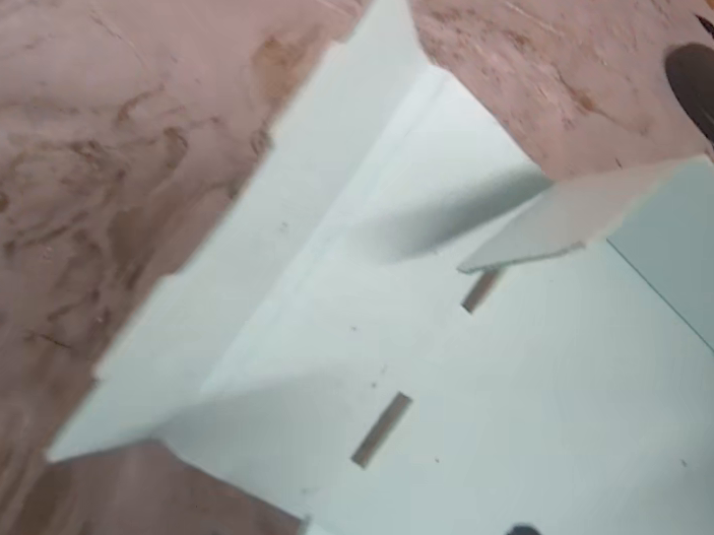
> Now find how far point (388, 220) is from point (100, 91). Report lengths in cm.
17.0 centimetres.
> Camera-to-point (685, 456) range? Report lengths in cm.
22.1 centimetres.
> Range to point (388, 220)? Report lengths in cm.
16.0 centimetres.
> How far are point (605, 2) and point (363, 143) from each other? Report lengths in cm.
49.2 centimetres.
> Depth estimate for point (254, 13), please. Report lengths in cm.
34.0 centimetres.
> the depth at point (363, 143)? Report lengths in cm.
14.9 centimetres.
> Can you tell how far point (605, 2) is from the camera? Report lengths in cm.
55.5 centimetres.
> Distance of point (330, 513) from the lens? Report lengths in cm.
18.0 centimetres.
